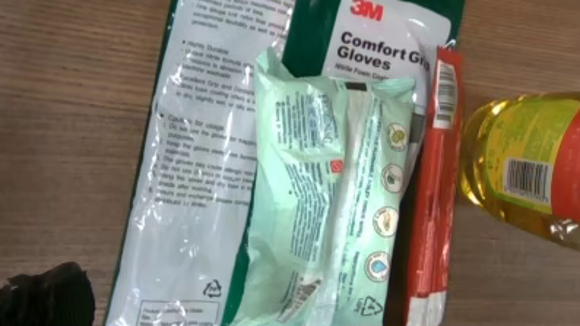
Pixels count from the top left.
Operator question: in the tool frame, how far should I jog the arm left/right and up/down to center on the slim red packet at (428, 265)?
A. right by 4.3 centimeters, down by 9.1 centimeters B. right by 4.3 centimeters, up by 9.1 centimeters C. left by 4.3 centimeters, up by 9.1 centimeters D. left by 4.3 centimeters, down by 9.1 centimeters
A
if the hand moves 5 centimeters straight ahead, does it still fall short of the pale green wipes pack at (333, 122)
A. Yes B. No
A
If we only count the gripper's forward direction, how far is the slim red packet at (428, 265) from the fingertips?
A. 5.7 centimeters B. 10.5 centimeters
B
